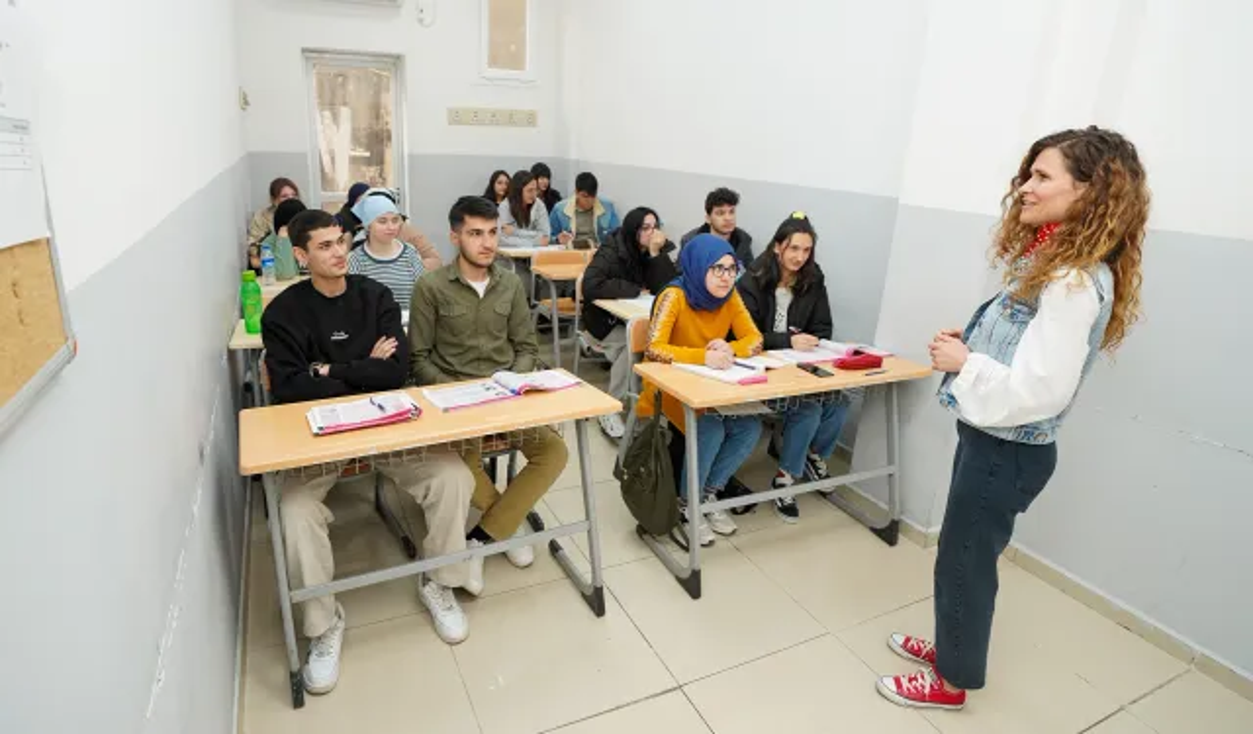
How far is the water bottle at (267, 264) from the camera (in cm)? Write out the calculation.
Opposite edges: (266, 238), (268, 284)
True span ≈ 24.0 cm
Span in the image = √((268 − 266)² + (284 − 238)²) = 46 px
Focal length ≈ 690 px
Distance = focal length × true span ÷ span in the image = 690 × 24.0 ÷ 46 = 360.0 cm
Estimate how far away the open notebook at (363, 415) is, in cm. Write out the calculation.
Opposite edges: (308, 422), (418, 404)
True span ≈ 32.3 cm
Span in the image = √((418 − 308)² + (422 − 404)²) = 111 px
Distance = focal length × true span ÷ span in the image = 690 × 32.3 ÷ 111 = 200.8 cm
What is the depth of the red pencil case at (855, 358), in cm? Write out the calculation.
Opposite edges: (833, 361), (883, 361)
True span ≈ 20.1 cm
Span in the image = 883 − 833 = 50 px
Distance = focal length × true span ÷ span in the image = 690 × 20.1 ÷ 50 = 277.4 cm
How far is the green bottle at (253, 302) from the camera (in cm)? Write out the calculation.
Opposite edges: (250, 270), (253, 335)
True span ≈ 26.5 cm
Span in the image = √((253 − 250)² + (335 − 270)²) = 65 px
Distance = focal length × true span ÷ span in the image = 690 × 26.5 ÷ 65 = 281.3 cm
